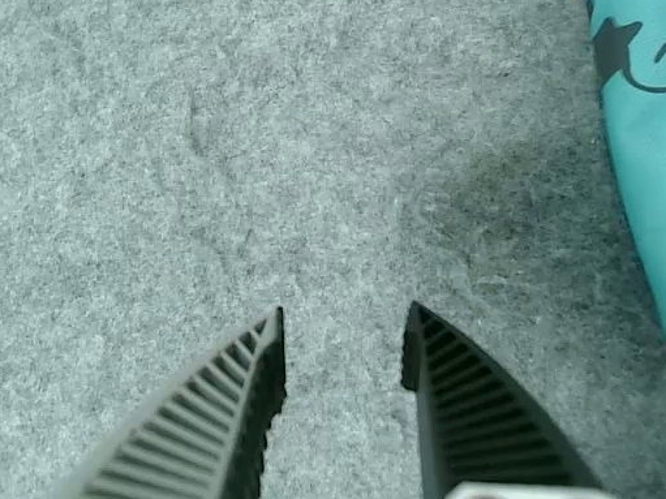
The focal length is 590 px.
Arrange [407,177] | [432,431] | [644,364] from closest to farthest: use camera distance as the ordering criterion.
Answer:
[432,431] → [644,364] → [407,177]

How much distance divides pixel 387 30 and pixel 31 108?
0.17 m

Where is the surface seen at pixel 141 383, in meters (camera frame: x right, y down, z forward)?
(-0.077, 0.054, 0.238)

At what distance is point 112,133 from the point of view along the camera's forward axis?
10.20 inches

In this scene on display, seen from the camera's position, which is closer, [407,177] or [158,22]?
[407,177]

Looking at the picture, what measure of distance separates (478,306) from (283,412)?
0.270 ft

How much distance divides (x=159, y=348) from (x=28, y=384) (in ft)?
0.21

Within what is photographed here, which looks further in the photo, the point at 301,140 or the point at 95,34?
the point at 95,34

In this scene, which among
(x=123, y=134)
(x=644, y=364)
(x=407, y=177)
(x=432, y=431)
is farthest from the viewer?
(x=123, y=134)

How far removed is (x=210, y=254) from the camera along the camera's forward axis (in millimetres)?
239

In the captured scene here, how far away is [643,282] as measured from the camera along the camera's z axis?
0.20m

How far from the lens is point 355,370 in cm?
21.8

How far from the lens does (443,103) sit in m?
0.22

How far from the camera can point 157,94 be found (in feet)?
0.84

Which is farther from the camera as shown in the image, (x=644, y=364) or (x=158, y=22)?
(x=158, y=22)

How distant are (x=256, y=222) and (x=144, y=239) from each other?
0.166 feet

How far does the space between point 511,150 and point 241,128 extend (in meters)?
0.11

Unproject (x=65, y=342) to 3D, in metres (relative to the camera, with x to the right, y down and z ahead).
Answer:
(-0.113, 0.039, 0.250)

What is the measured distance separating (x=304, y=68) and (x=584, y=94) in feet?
0.35

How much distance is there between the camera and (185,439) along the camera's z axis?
0.09m

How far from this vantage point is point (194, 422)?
9.5cm

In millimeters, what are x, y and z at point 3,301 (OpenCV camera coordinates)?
(-146, 23, 261)

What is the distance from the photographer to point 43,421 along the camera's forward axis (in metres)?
0.25
